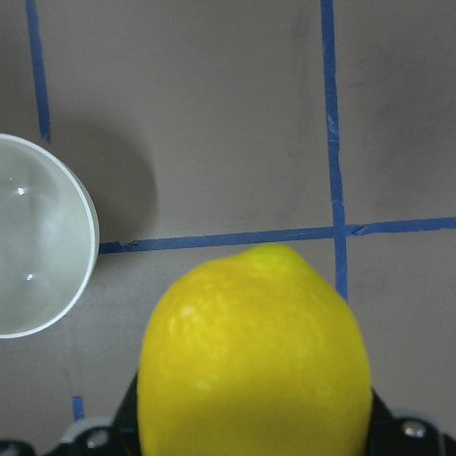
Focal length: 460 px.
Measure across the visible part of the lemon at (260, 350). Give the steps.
Physical size ≈ 6.0 cm
Opposite edges: (142, 350), (364, 350)
Size in the image = 364 − 142 = 222 px
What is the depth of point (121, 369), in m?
0.419
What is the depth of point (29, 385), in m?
0.426
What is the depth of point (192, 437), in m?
0.110
